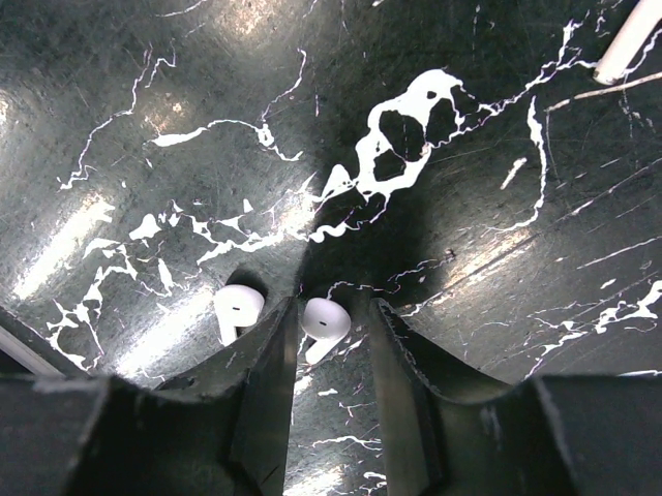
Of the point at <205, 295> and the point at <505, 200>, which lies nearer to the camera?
the point at <505, 200>

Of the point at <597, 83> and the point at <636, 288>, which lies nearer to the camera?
the point at <597, 83>

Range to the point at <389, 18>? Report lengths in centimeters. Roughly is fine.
11 cm

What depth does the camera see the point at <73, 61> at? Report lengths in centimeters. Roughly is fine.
13 cm

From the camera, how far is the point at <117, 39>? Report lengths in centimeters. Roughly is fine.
12 cm

